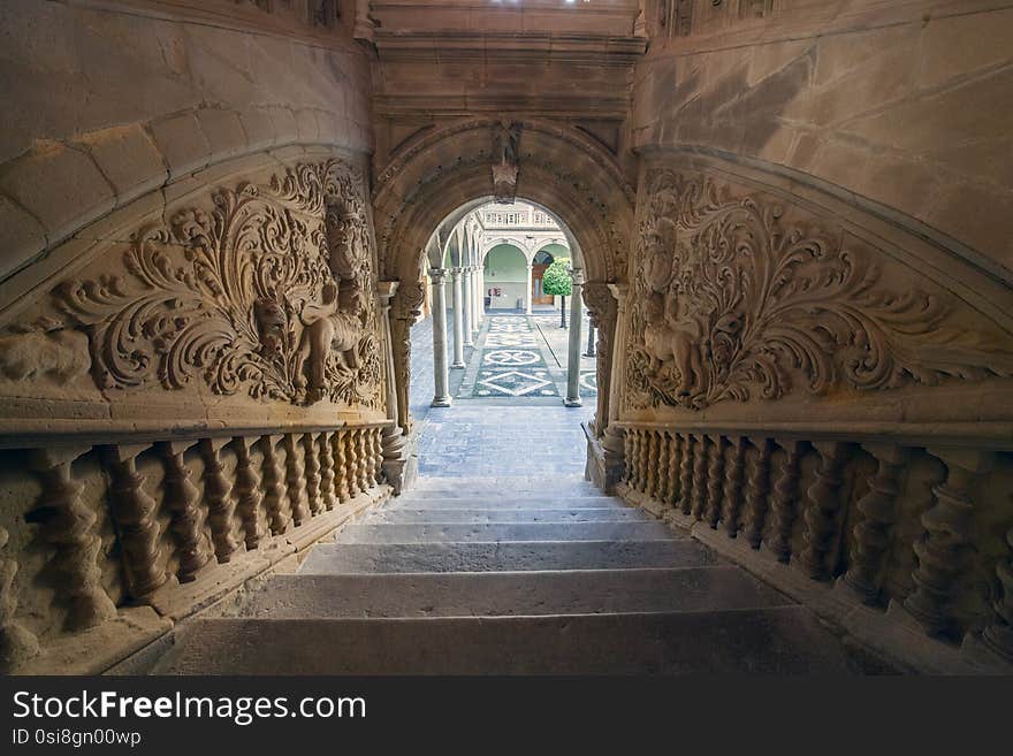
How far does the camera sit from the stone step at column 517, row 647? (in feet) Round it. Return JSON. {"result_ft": 8}
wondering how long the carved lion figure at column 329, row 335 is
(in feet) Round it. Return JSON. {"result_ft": 3}
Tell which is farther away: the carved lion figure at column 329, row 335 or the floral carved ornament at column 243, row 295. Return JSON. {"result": "carved lion figure"}
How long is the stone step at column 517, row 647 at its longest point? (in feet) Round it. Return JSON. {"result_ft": 10}
